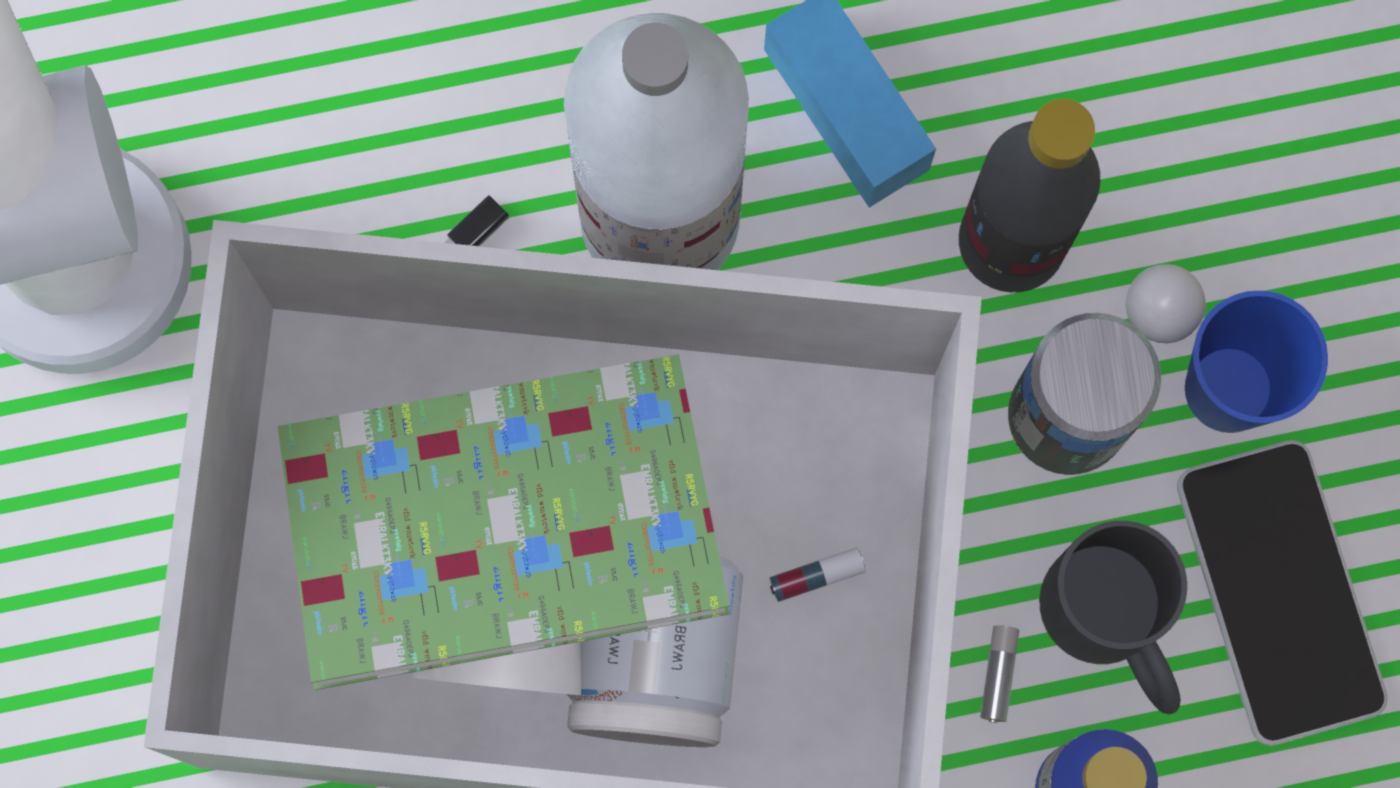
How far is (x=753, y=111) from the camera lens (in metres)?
1.713

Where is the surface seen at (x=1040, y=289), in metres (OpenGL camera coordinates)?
(0.187, 0.057, -1.696)

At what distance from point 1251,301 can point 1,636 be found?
2.252ft

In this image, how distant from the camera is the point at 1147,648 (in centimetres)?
158.7

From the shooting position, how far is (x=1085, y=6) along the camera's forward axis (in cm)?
172.5

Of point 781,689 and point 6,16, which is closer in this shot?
point 6,16

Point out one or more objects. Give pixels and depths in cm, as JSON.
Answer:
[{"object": "bottle", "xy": [1031, 199], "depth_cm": 153.5}, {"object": "book", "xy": [499, 522], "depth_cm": 152.4}]

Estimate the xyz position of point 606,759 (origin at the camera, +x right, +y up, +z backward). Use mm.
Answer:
(-50, -194, -1646)

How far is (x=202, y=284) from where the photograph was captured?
5.557 ft

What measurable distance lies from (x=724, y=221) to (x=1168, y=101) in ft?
0.933

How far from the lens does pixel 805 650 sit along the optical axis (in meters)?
1.657

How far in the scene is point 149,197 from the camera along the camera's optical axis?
5.467 feet

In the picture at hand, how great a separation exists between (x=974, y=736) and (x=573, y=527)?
0.273 metres

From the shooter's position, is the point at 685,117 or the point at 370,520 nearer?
the point at 685,117

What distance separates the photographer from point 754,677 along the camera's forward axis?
5.427 feet

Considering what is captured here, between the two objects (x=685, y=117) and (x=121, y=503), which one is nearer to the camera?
(x=685, y=117)

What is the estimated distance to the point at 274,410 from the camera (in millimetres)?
1679

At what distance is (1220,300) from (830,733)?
1.050ft
